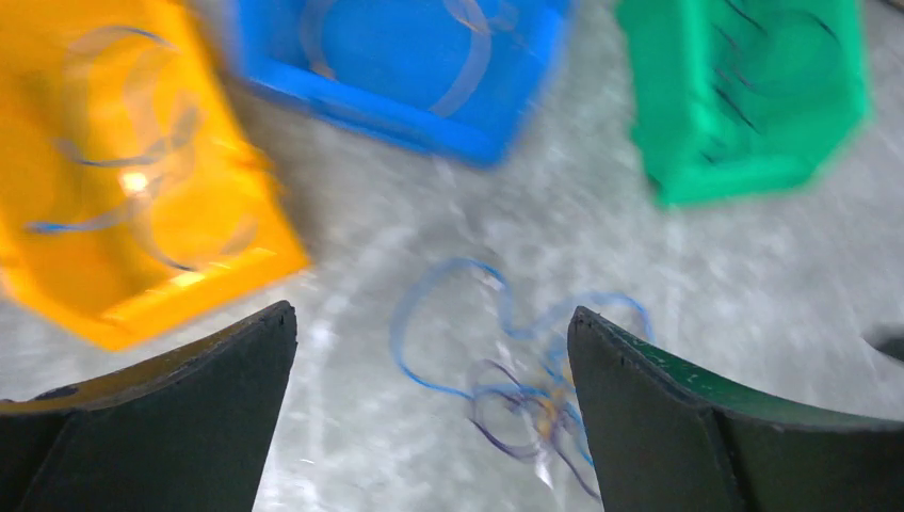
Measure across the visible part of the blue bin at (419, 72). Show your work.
True size ≈ 15.3 cm
Opposite edges: (252, 83), (538, 83)
Apparent size = 538 - 252 = 286 px
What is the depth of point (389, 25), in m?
0.308
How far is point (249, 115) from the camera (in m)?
0.297
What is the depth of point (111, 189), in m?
0.279
